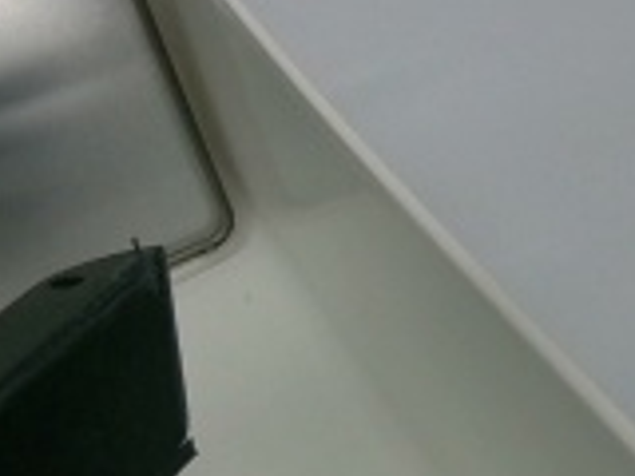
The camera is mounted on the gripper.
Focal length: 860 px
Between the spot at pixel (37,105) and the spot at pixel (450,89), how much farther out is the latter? around 2.7 inches
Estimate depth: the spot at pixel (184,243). around 11.0 inches
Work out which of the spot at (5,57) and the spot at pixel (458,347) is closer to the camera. the spot at pixel (458,347)
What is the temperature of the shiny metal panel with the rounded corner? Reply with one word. Unknown
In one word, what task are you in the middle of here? Unclear
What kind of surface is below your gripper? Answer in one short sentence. It is a smooth, pale off-white surface next to a shiny metal panel.
